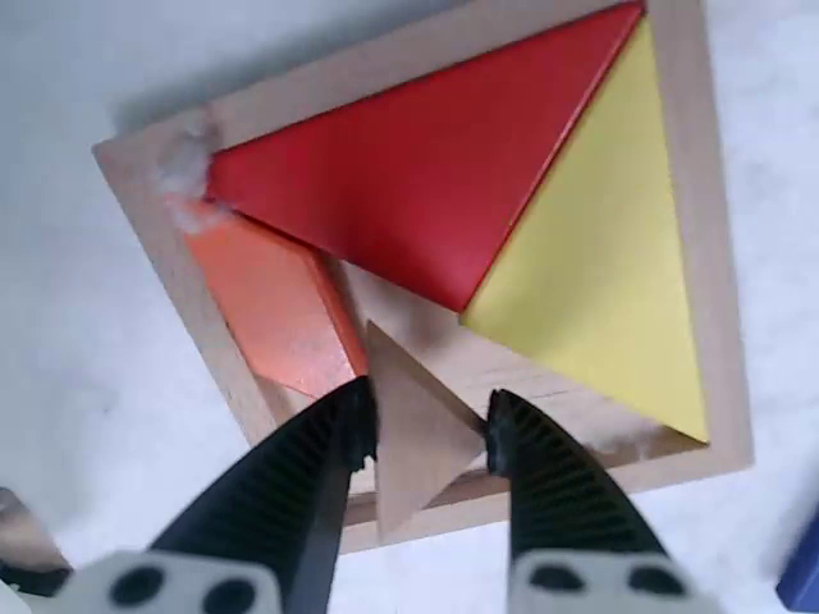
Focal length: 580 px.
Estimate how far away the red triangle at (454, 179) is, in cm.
12.5
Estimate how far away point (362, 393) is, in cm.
11.9
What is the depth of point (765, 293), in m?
0.15
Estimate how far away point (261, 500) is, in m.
0.09
